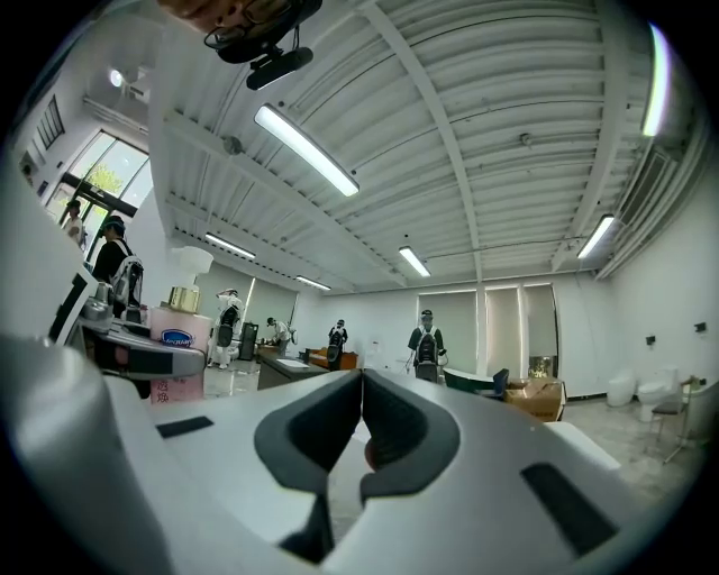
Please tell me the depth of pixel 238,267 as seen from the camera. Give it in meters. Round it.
4.8
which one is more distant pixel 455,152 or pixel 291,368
pixel 291,368
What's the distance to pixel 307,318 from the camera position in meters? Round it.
6.5
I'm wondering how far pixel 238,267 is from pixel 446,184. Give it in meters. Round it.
5.9
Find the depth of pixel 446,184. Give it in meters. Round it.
1.7
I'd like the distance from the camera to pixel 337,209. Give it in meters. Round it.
2.5
